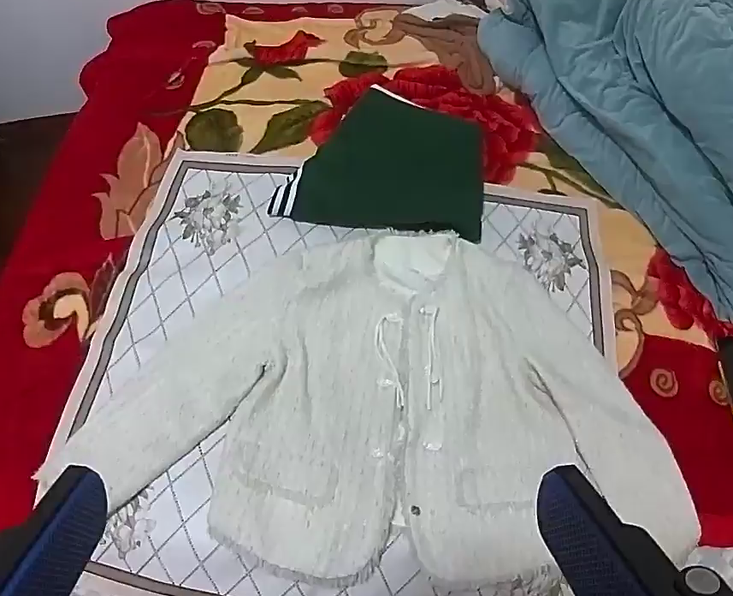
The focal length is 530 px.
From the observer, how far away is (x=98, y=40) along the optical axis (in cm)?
129.4

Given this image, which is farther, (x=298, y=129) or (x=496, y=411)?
(x=298, y=129)

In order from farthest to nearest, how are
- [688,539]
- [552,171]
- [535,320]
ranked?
[552,171] → [535,320] → [688,539]

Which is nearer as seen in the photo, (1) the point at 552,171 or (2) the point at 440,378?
(2) the point at 440,378

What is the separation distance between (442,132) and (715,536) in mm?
815

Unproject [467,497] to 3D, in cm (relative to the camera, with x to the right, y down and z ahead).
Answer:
(13.6, 25.9, 63.7)

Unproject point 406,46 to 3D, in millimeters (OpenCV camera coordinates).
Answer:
(107, -605, 1154)

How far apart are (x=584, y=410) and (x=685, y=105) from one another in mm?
583

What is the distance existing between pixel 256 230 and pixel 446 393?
0.408 metres

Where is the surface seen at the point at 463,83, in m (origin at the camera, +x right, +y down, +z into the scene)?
(0.225, -0.482, 1.095)

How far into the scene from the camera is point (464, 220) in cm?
83.0

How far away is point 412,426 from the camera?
692mm

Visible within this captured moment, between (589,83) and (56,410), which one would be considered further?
(589,83)

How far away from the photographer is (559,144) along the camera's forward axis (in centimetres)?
99.0

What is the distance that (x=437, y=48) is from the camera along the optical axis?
1.146 metres

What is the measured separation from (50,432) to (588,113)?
43.76 inches

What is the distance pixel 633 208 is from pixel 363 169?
20.61 inches

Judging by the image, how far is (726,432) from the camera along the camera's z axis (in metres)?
0.698

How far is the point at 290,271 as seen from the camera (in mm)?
809

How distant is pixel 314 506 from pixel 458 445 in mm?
209

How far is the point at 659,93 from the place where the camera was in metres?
0.833

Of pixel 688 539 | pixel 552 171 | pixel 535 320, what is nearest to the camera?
pixel 688 539

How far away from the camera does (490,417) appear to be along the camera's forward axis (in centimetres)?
70.1
